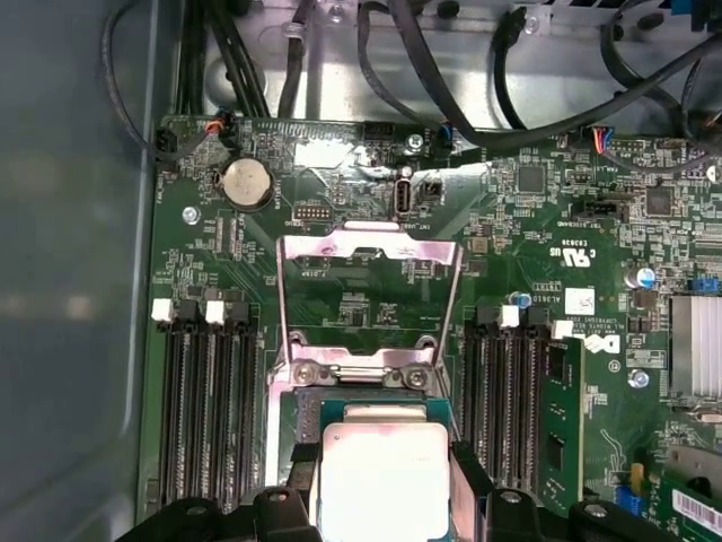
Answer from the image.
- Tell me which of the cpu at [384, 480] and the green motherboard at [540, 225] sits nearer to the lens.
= cpu
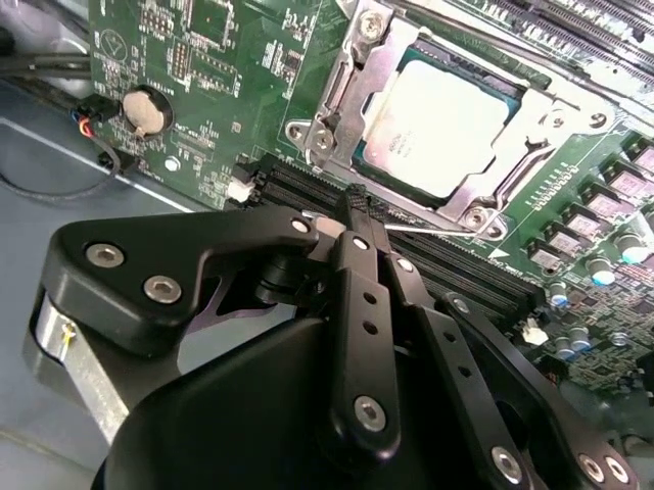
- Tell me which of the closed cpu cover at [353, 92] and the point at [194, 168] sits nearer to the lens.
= closed cpu cover at [353, 92]
